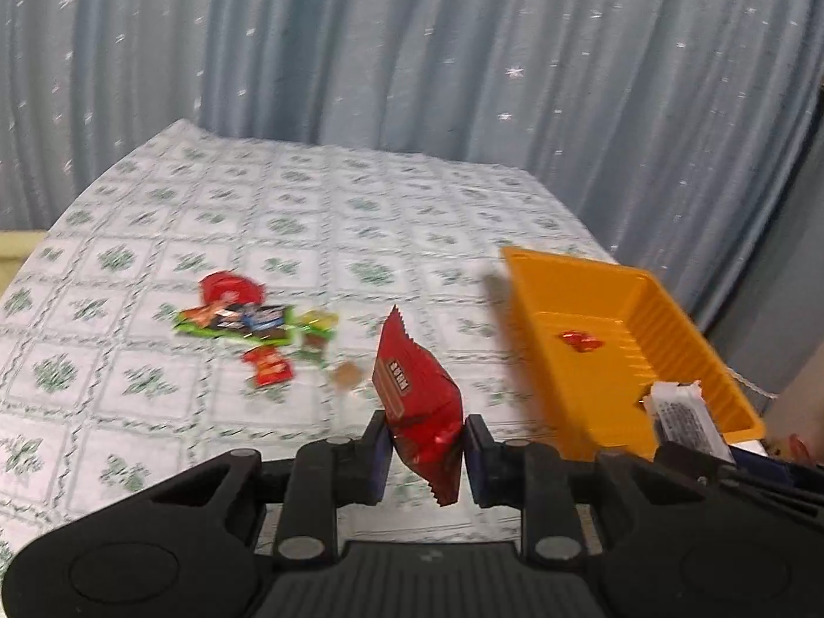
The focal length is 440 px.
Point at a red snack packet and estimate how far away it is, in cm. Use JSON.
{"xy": [416, 397], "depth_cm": 13.0}
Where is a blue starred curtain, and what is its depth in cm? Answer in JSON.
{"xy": [442, 50], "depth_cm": 78.6}
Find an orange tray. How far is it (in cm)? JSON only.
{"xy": [565, 280], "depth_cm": 48.5}
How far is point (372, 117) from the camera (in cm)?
80.6
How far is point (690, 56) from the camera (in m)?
0.777
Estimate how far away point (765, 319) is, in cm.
105.8
